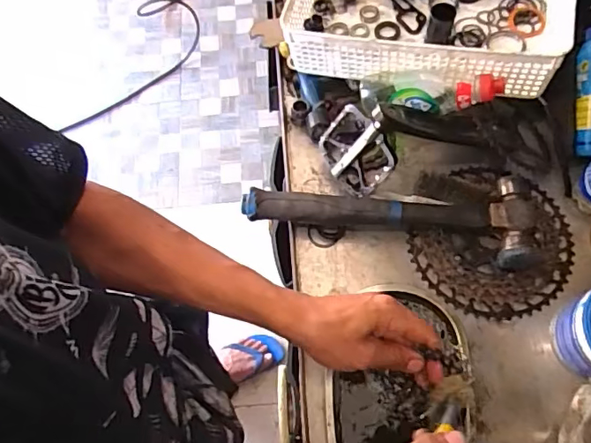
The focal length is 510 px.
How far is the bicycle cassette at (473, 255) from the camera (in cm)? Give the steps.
Edge pixels: (407, 243), (574, 243)
True size parallel to the image plane ~ 20.0 cm
Size in the image = 574 - 407 = 167 px
Distance = focal length * true size / size in the image = 510 * 20.0 / 167 = 61.1 cm
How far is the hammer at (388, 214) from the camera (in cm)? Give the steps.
Edge pixels: (243, 214), (534, 214)
True size parallel to the image plane ~ 35.0 cm
Size in the image = 534 - 243 = 291 px
Distance = focal length * true size / size in the image = 510 * 35.0 / 291 = 61.3 cm
